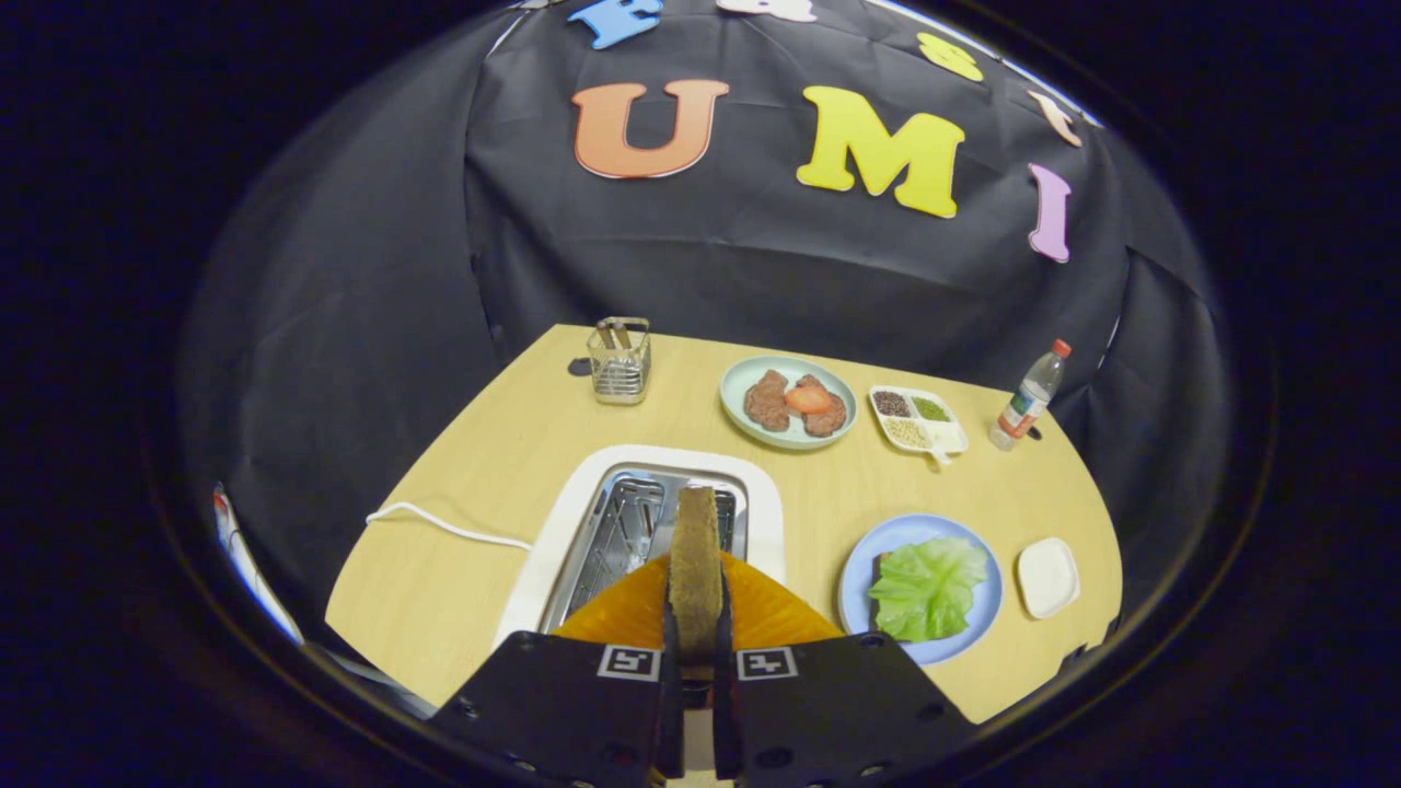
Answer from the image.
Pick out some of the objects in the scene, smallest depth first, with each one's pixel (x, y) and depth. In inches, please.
- green lettuce: [924, 592], 9.2 in
- metal wire basket: [620, 348], 16.9 in
- white divided sauce dish: [942, 439], 17.4 in
- cooked meat patty: [818, 425], 18.0 in
- cooked meat patty: [765, 404], 19.2 in
- tomato slice: [807, 400], 19.2 in
- light green plate: [743, 374], 21.3 in

